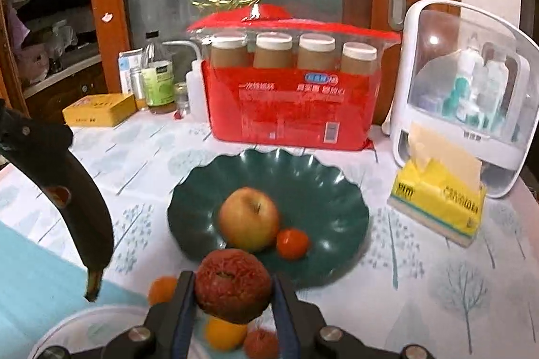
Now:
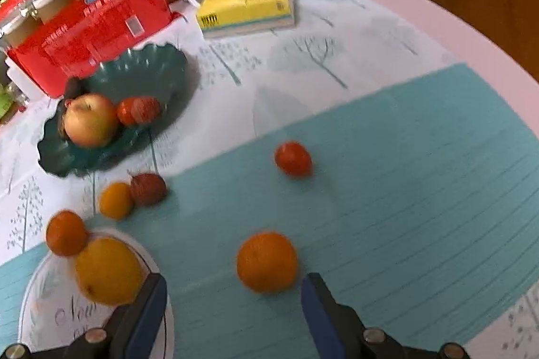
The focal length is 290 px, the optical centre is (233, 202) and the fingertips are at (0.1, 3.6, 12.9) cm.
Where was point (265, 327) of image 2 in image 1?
out of view
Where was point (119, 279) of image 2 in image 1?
out of view
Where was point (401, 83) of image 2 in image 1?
out of view
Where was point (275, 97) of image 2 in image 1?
[416, 324]
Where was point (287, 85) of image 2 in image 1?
[431, 317]
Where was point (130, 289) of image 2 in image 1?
out of view
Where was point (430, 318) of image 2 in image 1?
out of view
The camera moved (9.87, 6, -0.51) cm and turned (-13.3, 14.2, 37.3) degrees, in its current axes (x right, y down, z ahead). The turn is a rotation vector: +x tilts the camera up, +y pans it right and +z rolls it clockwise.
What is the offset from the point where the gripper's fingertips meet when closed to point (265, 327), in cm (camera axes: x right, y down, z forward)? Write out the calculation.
Same point in image 1: out of view, so can't triangulate
Depth ≈ 18.2 cm
Right of the camera ≈ 2.2 cm
Down from the camera ≈ 8.4 cm
From the fingertips = (right, down, depth) - fingertips = (2.2, 8.4, 18.2) - (0.1, 3.6, 12.9) = (2.1, 4.8, 5.3) cm
Would the fingertips close on that exact spot? no
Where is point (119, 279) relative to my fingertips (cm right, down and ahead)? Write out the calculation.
Same point in image 1: out of view, so can't triangulate
Depth ≈ 19.4 cm
Right of the camera ≈ -8.3 cm
Down from the camera ≈ 5.5 cm
From the fingertips = (right, down, depth) - fingertips = (-8.3, 5.5, 19.4) - (0.1, 3.6, 12.9) = (-8.4, 1.9, 6.5) cm
Would the fingertips close on that exact spot? no
